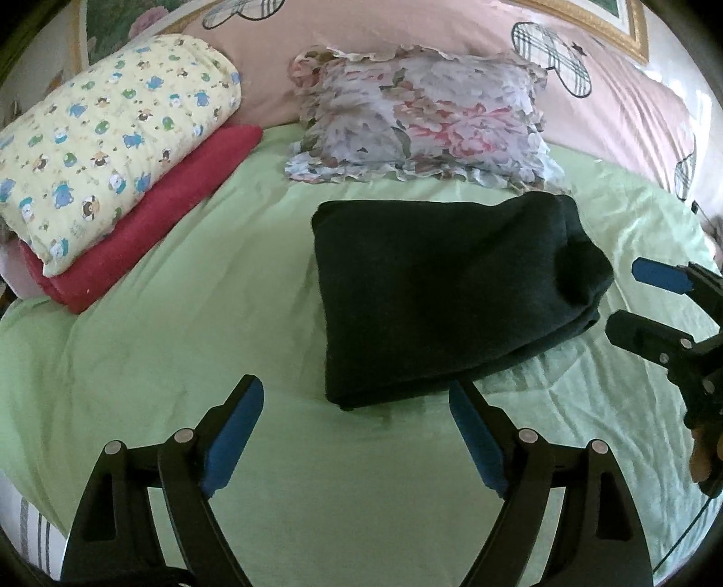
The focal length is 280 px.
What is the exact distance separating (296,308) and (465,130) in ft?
1.12

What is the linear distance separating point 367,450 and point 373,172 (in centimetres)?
35.3

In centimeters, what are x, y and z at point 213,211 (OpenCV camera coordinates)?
(-19.8, -13.0, 33.8)

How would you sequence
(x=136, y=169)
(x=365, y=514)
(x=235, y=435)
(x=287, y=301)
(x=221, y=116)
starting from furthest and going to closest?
(x=221, y=116) > (x=136, y=169) > (x=287, y=301) > (x=365, y=514) > (x=235, y=435)

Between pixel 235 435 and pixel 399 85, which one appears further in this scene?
pixel 399 85

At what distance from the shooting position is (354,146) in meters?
0.37

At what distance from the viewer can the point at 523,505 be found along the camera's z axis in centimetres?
4.2

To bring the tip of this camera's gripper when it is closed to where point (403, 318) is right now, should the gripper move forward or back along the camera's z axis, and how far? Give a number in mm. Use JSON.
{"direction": "forward", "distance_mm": 31}

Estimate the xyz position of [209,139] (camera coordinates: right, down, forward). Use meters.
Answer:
(-0.274, -0.310, 0.405)

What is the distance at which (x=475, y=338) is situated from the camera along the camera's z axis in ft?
0.51

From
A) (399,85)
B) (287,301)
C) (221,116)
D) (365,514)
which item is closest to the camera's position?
(365,514)

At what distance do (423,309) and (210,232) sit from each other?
0.28 metres

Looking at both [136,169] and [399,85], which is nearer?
[136,169]

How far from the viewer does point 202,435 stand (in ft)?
0.23

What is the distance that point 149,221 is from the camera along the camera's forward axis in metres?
0.30

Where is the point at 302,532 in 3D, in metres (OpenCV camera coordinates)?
(-0.031, 0.133, 0.120)

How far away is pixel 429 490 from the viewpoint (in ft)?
0.45

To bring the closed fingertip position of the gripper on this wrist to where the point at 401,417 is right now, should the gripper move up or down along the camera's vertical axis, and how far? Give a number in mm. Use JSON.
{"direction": "down", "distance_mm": 39}

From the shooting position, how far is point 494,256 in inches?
7.04

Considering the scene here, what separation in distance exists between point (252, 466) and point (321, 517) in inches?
2.16

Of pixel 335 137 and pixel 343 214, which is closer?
pixel 343 214

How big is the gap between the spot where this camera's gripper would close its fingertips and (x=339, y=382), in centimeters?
2.0

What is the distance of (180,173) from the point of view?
0.35 m

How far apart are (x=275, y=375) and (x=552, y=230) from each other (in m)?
0.24

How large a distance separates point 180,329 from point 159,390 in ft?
0.20

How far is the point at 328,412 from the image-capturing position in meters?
0.17

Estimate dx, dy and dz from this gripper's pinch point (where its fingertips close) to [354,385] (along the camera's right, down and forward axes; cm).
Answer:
(0.0, 0.9, 1.4)
